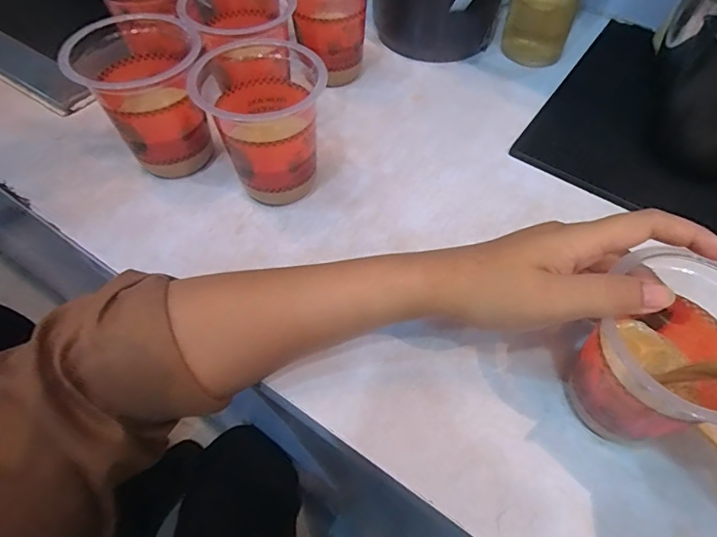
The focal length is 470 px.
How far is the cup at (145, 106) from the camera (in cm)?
37.5
